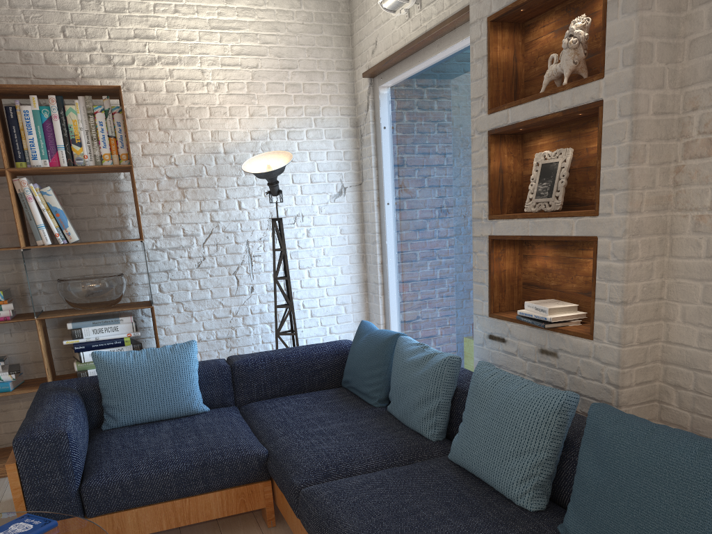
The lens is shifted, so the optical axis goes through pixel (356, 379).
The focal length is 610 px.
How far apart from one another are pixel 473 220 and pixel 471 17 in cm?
85

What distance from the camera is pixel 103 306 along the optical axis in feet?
12.2

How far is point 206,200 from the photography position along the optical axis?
4107 mm

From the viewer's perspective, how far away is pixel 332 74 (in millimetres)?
4226

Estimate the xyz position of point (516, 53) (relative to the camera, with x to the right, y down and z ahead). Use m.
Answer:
(0.68, -1.39, 2.57)

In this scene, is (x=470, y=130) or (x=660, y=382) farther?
(x=470, y=130)

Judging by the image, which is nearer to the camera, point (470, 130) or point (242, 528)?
point (242, 528)

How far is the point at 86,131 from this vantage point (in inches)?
137

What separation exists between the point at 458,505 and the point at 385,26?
10.2 ft

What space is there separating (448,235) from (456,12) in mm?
1133

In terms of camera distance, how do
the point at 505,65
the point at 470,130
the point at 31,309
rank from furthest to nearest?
the point at 31,309 > the point at 470,130 > the point at 505,65

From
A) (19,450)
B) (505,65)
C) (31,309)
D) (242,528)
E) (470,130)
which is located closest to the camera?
(19,450)

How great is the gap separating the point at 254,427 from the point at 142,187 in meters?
1.93

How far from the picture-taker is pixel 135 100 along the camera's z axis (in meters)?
3.83

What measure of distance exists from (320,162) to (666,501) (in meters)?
3.56

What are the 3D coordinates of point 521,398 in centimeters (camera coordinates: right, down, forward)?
(56, 6, 204)

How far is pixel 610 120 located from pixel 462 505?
4.46 ft

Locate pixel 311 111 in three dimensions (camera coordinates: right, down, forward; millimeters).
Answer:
(-308, -1873, 4231)

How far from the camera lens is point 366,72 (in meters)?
4.00

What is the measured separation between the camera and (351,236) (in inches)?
178

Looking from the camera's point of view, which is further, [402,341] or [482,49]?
[402,341]

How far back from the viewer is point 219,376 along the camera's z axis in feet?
11.1

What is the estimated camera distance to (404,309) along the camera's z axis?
14.2ft
